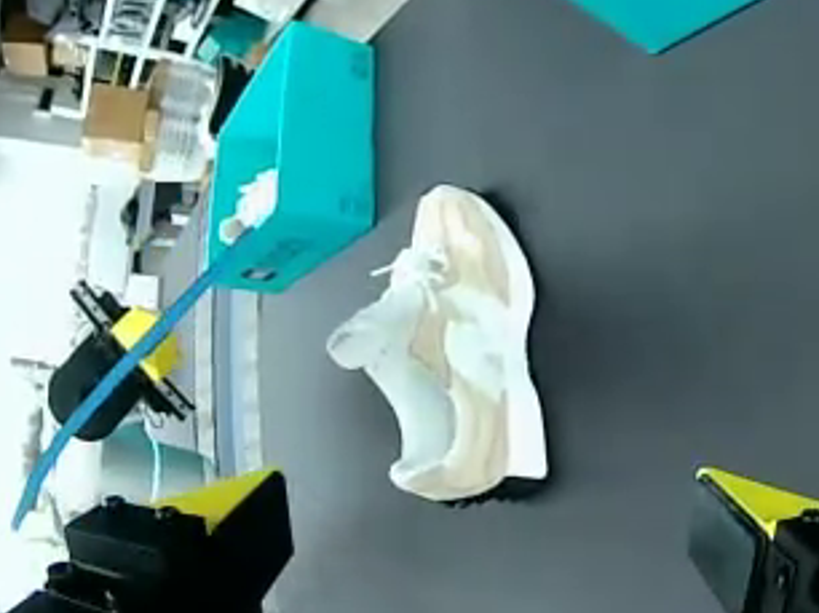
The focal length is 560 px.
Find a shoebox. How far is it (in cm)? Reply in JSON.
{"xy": [303, 111], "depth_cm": 68.1}
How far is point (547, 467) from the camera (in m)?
0.448
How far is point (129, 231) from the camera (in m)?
4.118
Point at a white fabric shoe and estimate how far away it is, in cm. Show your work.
Location: (440, 343)
Endpoints: (330, 352), (525, 337)
Size in the image = √((525 − 330)² + (352 − 337)²) = 196 px
Actual size ≈ 16.2 cm
Depth = focal length × actual size ÷ size in the image = 560 × 16.2 ÷ 196 = 46.3 cm
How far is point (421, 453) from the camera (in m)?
0.426
